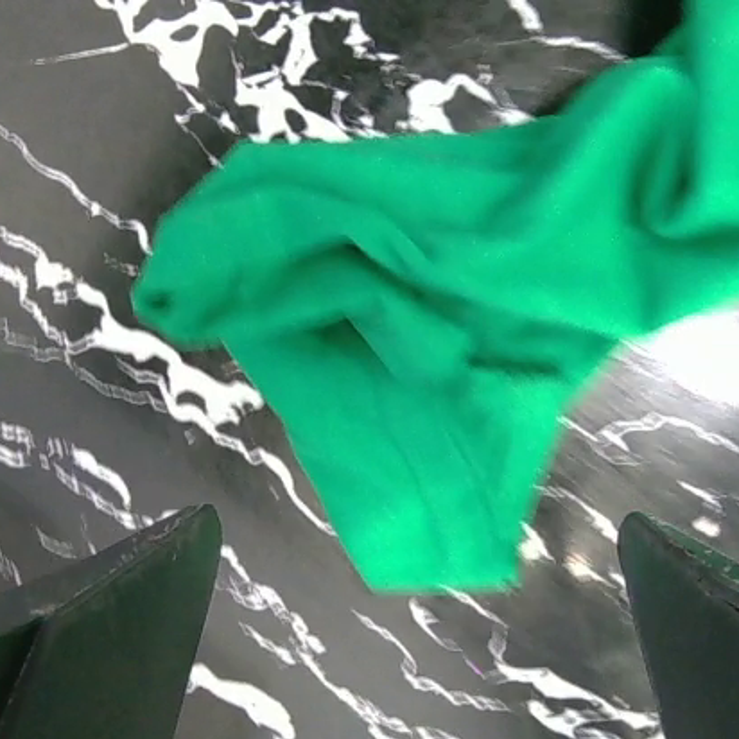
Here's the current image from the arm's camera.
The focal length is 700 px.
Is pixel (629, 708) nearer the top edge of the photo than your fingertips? no
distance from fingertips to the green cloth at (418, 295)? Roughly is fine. 3 in
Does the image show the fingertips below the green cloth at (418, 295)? yes
